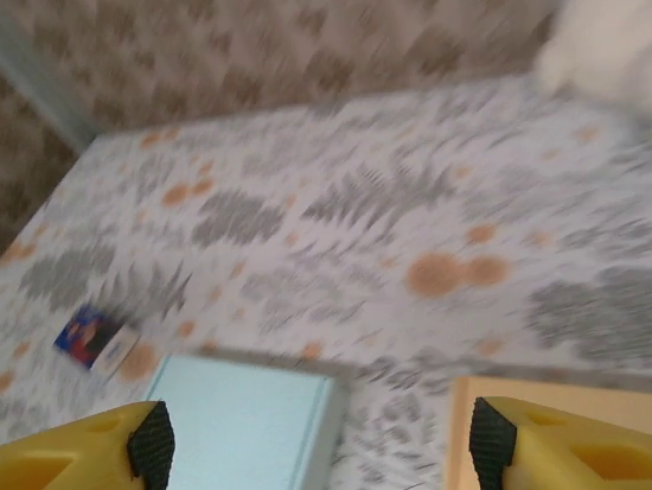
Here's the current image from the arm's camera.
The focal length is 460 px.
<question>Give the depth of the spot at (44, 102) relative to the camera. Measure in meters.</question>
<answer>I'd say 0.773 meters.</answer>
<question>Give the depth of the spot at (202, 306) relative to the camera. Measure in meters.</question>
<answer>I'd say 0.458 meters.</answer>
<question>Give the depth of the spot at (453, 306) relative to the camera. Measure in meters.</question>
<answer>I'd say 0.366 meters.</answer>
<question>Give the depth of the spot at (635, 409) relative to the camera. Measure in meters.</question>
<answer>I'd say 0.245 meters.</answer>
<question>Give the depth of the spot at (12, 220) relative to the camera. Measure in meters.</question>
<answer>I'd say 0.737 meters.</answer>
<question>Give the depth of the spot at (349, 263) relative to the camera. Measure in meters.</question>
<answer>I'd say 0.429 meters.</answer>
